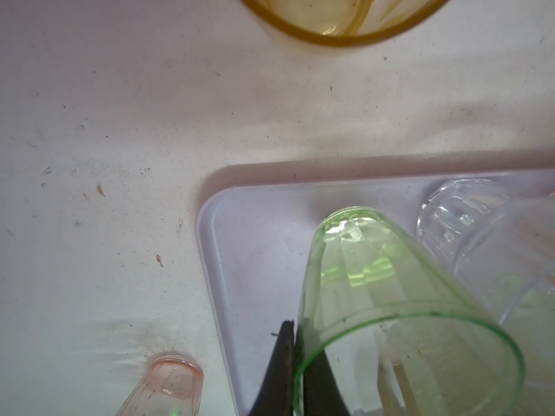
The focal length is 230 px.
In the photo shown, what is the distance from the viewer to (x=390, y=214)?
0.554 ft

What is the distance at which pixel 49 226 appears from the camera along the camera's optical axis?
19.0 cm

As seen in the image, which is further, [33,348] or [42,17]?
[33,348]

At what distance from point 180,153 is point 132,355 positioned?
202mm

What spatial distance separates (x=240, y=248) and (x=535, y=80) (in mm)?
221

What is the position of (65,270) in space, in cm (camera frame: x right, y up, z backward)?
(-17.3, -4.8, -20.6)

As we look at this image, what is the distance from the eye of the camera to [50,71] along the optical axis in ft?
0.491

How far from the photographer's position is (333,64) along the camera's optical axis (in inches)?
5.37

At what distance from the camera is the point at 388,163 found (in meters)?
0.155

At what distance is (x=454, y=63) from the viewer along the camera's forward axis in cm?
13.1

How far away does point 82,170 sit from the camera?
17.2 centimetres

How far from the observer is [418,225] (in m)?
0.170

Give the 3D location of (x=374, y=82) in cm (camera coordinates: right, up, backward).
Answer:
(6.0, 7.2, -13.8)

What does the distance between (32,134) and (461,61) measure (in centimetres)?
27.5

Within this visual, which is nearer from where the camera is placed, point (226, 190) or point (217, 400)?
point (226, 190)

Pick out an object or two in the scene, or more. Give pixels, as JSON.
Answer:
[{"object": "green glass", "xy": [376, 288]}]

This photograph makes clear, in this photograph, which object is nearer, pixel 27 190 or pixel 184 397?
pixel 27 190

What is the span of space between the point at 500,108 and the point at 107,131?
0.836 ft
